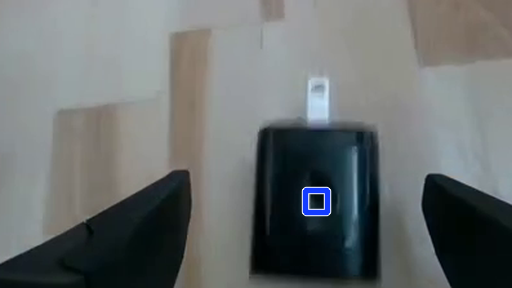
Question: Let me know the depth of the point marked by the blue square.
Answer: I'd estimate 10.1 centimeters.

